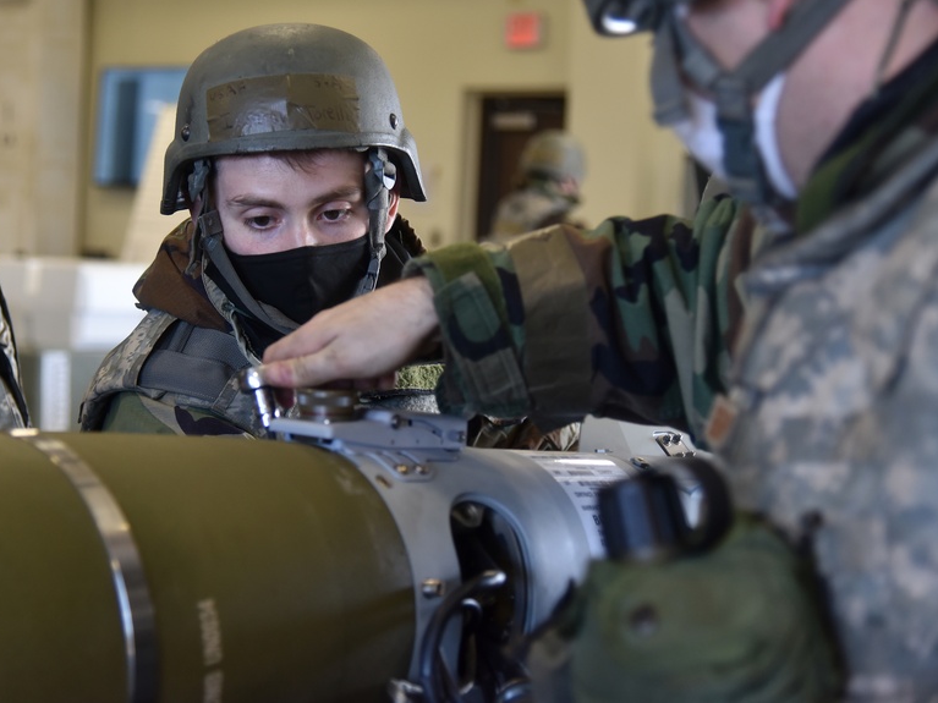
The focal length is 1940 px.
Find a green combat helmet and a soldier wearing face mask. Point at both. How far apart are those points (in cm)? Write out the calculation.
Green combat helmet: pixel (284, 119), depth ≈ 199.1 cm
Soldier wearing face mask: pixel (264, 226), depth ≈ 200.9 cm
Difference across the image ≈ 11.2 cm
Depth difference = 200.9 - 199.1 = 1.8 cm
Total distance = sqrt(difference across the image^2 + depth difference^2) = sqrt(11.2^2 + 1.8^2) = 11.3 cm
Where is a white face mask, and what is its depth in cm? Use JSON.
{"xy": [712, 138], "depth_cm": 141.7}
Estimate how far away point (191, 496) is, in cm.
138.4
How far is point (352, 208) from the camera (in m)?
2.04
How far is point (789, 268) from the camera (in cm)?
134.0
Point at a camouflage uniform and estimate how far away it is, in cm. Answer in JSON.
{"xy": [206, 353], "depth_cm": 201.6}
